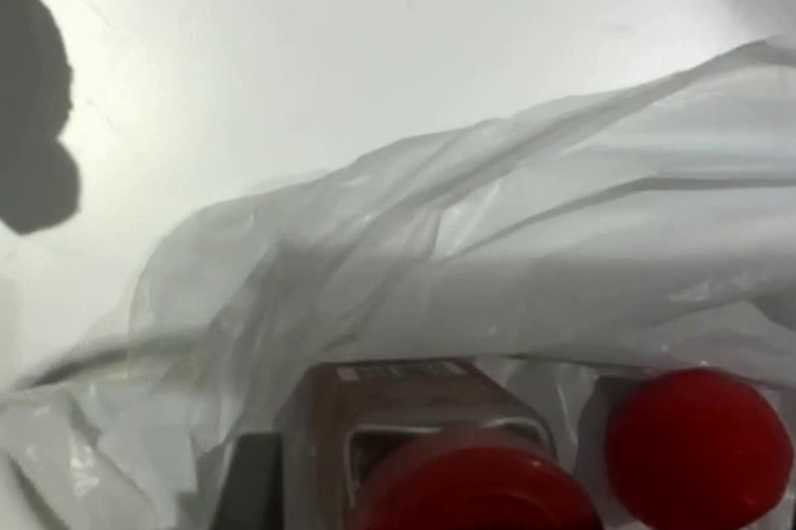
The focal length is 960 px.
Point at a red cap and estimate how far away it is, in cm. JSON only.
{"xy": [699, 450], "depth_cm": 23.9}
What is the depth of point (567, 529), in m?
0.16
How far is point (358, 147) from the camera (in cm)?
25.4
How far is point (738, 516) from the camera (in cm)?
24.0
